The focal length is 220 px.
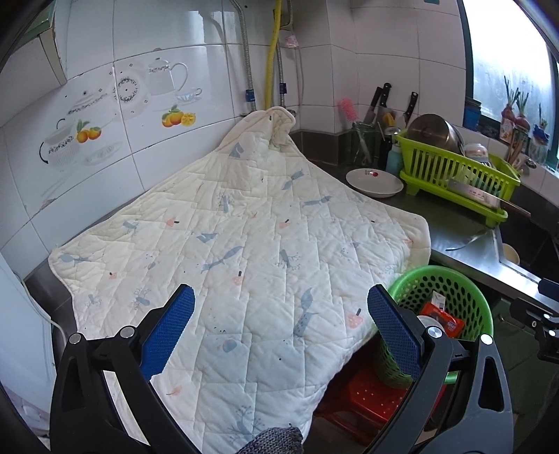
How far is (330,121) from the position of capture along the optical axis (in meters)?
0.735

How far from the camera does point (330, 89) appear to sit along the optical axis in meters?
0.657

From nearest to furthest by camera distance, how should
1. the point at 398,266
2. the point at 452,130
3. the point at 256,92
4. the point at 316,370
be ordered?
1. the point at 316,370
2. the point at 398,266
3. the point at 452,130
4. the point at 256,92

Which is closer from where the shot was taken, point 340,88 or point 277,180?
point 277,180

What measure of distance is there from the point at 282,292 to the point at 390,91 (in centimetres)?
87.2

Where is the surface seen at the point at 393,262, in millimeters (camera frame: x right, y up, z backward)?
(219, -73, -379)

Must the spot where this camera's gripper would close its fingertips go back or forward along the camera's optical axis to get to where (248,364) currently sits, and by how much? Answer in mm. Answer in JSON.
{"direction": "forward", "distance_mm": 119}

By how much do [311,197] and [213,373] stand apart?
0.470 meters

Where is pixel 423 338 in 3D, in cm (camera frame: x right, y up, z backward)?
(5.6, -4.5, -6.3)

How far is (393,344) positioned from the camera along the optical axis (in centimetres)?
7.6

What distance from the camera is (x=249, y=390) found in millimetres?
218

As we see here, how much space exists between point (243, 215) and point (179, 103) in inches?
13.79

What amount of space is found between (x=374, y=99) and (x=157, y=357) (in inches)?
39.66

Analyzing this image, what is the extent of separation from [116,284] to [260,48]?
791mm

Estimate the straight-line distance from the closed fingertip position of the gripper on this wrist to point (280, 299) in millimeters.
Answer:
223

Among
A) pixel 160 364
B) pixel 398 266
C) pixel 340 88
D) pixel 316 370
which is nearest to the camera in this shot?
pixel 160 364

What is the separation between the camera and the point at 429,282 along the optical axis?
40.5 cm

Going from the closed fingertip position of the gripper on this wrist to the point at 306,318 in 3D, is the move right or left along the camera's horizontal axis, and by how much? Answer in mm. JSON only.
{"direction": "right", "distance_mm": 38}

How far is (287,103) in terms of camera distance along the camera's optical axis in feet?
2.345

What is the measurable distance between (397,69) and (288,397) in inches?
41.06

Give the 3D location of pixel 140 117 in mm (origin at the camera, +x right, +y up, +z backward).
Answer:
(-337, 259, -388)

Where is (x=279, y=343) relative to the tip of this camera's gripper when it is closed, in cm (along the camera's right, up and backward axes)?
(-0.3, -13.4, -14.5)

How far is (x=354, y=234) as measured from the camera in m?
0.451

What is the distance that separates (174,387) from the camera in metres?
0.211

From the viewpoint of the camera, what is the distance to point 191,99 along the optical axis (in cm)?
46.8

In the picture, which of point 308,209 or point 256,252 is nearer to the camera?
point 256,252
